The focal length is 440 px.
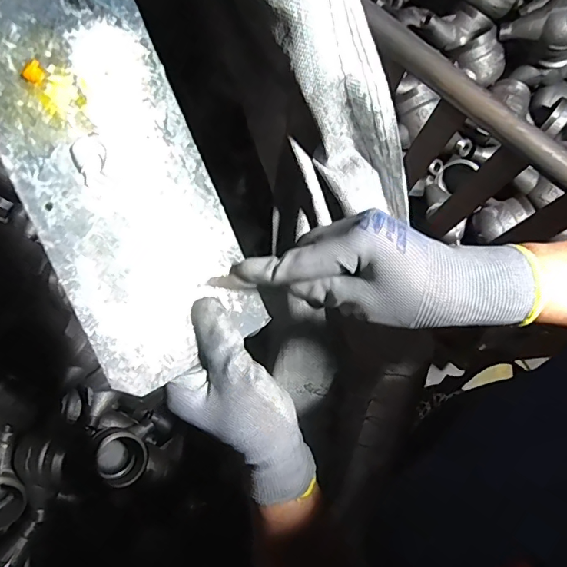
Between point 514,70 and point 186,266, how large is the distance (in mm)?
862

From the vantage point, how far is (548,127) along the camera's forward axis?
84.3 cm

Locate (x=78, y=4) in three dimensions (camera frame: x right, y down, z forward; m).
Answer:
(-0.126, -0.171, 0.273)

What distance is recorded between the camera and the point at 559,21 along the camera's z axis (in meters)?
0.771

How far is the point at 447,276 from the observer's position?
277mm

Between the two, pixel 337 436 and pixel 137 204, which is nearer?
pixel 137 204

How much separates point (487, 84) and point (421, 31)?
15.8 cm

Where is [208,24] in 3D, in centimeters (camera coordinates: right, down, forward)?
(-10.2, -34.5, 60.8)

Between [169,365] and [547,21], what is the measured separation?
844 mm

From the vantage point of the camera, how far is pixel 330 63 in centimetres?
41.4

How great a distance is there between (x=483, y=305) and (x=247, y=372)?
150 mm

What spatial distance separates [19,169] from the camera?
9.31 inches

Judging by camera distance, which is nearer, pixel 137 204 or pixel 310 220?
pixel 137 204

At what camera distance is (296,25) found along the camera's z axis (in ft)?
1.283

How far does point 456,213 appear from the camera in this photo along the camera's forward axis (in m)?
0.782

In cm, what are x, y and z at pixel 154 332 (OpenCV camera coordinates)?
(-8.0, 3.0, 26.8)

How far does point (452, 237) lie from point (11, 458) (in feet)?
2.745

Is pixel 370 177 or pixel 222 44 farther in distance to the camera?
pixel 222 44

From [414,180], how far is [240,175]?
1.048ft

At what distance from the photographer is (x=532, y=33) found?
0.794 m

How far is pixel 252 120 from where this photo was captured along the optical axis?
60.1 cm

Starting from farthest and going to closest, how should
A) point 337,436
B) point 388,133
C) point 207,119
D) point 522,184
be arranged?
point 522,184 > point 207,119 > point 337,436 > point 388,133

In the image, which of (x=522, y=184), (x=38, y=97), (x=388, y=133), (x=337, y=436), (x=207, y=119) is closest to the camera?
(x=38, y=97)
